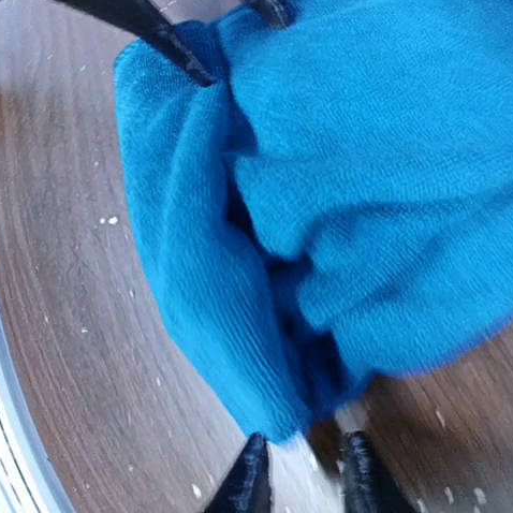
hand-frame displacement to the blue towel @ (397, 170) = 0.021 meters to the right, 0.072 meters up and 0.020 meters forward.
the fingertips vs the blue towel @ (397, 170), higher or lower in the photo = Lower.
